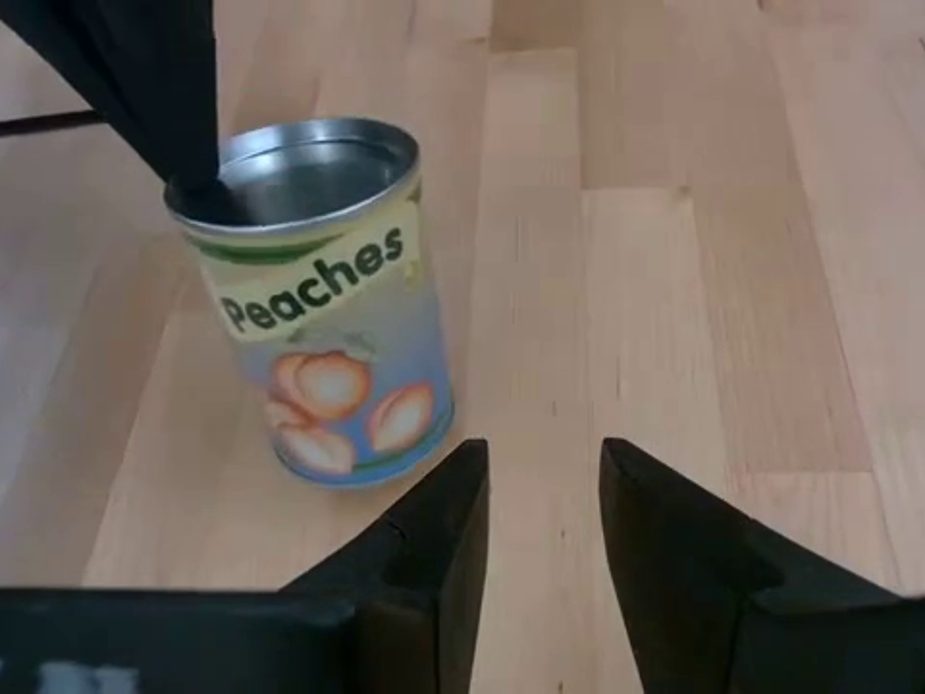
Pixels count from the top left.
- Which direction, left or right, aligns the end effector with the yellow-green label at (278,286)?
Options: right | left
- left
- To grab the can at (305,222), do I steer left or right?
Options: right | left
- left
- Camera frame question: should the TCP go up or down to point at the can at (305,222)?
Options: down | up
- up
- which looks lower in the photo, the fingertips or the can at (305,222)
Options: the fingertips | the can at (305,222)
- the fingertips
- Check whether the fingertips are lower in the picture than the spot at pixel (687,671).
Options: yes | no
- no
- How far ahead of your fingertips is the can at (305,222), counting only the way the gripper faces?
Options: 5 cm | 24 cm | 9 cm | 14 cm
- 5 cm
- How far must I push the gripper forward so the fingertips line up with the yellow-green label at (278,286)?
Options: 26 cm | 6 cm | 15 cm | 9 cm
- 6 cm
